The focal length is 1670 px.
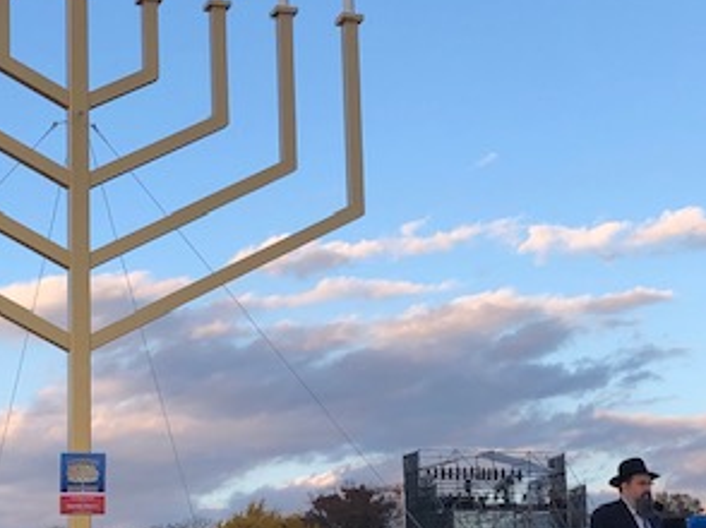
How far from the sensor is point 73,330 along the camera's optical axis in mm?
12217

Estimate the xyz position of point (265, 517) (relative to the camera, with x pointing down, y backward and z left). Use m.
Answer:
(7.64, -50.26, 2.64)

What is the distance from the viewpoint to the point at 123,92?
40.1 ft

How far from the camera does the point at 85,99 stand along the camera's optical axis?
40.1ft

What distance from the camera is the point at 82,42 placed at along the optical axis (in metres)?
12.5

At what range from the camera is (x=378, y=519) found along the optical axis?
52068mm

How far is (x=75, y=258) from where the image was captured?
39.4ft

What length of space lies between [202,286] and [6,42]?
2.17m

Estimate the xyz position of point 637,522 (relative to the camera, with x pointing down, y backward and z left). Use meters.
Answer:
(1.24, -8.00, -1.37)

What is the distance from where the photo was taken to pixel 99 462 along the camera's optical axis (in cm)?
1210

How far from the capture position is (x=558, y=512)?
137ft

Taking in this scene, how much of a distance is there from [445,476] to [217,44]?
33.3m

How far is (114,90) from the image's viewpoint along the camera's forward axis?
12.2 meters

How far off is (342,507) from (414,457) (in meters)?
9.25

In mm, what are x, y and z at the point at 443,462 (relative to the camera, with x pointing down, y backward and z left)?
(5159, -43385, -2345)
